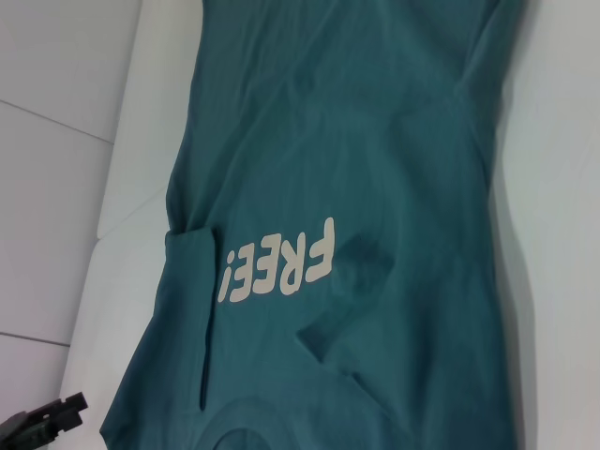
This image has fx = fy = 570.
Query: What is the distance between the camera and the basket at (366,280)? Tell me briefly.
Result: I'd need a view that shows the basket, and this one doesn't.
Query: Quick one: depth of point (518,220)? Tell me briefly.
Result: Point (518,220) sits 0.296 m from the camera.
